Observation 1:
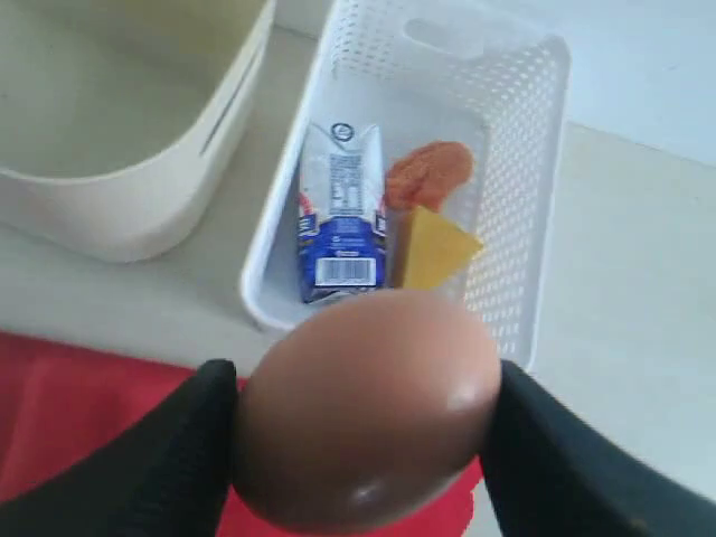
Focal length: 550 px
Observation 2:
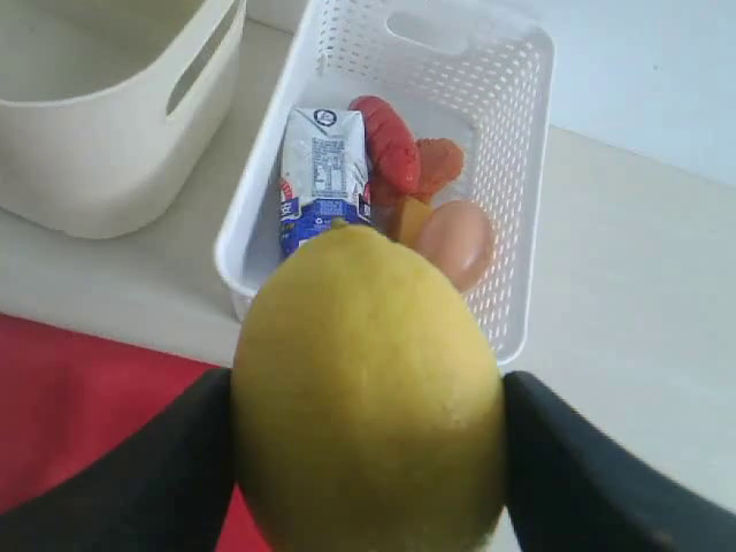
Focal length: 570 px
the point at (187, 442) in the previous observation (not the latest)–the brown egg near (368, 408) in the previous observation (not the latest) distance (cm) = 2.9
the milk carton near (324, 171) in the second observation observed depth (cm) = 31.2
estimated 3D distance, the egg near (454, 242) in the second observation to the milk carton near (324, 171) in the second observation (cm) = 8.1
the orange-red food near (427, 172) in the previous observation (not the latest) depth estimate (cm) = 35.6
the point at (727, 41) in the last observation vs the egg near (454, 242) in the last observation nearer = egg near (454, 242) in the last observation
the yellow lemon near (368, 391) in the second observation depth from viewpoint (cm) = 9.2
